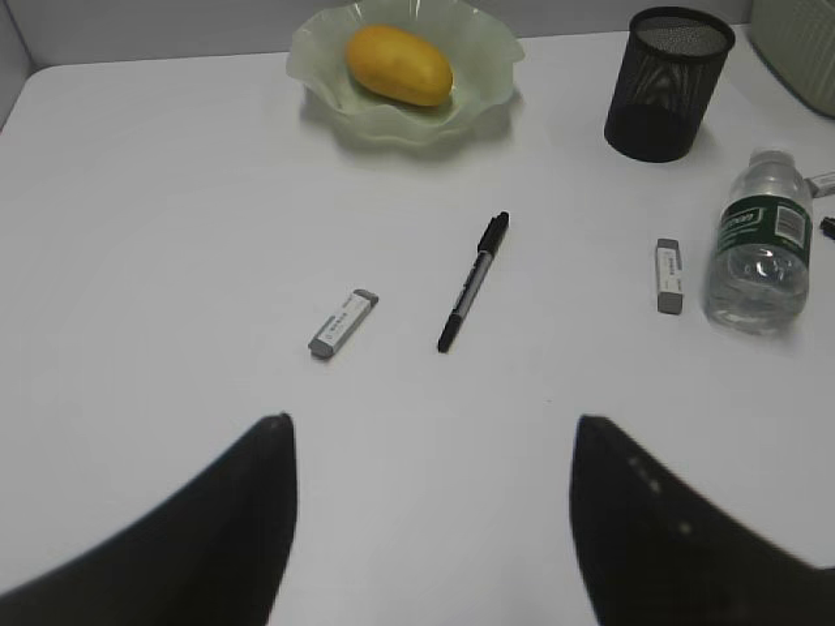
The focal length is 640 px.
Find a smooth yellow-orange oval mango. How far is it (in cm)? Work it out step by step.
Location: (393, 61)
Opposite edges: (348, 47), (452, 82)
Span in the image = √((452 - 348)² + (82 - 47)²) = 110 px
Actual span ≈ 10.3 cm
Distance from the camera = focal length × actual span / span in the image = 640 × 10.3 / 110 = 59.9 cm
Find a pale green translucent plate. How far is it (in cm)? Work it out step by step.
Location: (483, 51)
Opposite edges: (287, 71), (512, 71)
Span in the image = 512 - 287 = 225 px
Actual span ≈ 19.7 cm
Distance from the camera = focal length × actual span / span in the image = 640 × 19.7 / 225 = 56.0 cm
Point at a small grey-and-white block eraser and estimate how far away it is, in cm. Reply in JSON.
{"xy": [668, 254], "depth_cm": 47.1}
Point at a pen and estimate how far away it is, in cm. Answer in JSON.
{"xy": [493, 234], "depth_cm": 48.4}
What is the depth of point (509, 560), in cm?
33.5
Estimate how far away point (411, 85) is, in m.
0.57
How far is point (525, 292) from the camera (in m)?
0.46
